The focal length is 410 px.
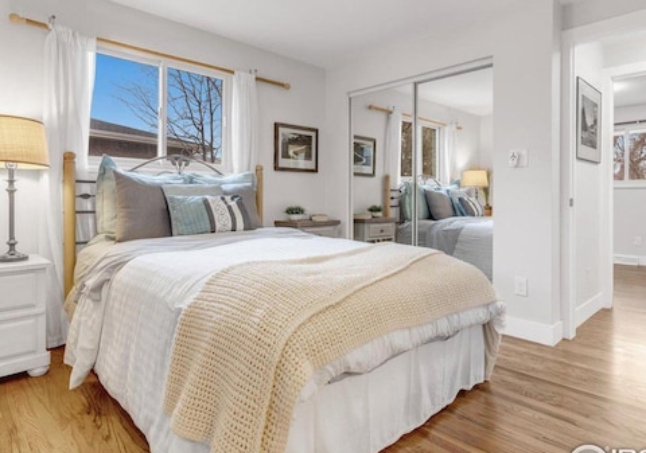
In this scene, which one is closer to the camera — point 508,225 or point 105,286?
point 105,286

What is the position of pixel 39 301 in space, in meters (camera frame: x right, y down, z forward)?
(-1.62, 0.43, 2.26)

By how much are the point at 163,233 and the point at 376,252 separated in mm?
1374

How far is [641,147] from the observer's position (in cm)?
642

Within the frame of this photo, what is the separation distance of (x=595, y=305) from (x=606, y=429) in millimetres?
2225

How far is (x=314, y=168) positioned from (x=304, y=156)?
179 mm

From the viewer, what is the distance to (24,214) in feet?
8.46

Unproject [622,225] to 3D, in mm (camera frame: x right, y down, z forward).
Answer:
(4531, -22, 6484)

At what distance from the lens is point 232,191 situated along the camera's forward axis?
3056mm

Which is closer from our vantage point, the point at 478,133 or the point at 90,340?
the point at 90,340

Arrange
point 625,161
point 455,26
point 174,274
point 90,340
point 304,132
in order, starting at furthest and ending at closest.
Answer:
point 625,161 → point 304,132 → point 455,26 → point 90,340 → point 174,274

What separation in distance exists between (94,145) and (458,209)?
9.87 feet

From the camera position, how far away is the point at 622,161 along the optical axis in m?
6.56

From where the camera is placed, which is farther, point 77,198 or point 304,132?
point 304,132

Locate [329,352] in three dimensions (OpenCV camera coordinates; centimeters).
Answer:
(2, 39, 126)

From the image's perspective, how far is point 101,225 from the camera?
2.65 meters

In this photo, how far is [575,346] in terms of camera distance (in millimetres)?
2939

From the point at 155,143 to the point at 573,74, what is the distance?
126 inches

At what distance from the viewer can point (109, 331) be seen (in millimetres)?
1949

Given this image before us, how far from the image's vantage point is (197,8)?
3.02 m

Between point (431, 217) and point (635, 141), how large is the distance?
4672mm

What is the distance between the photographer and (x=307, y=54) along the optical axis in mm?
4033

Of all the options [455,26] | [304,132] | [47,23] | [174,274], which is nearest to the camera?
[174,274]
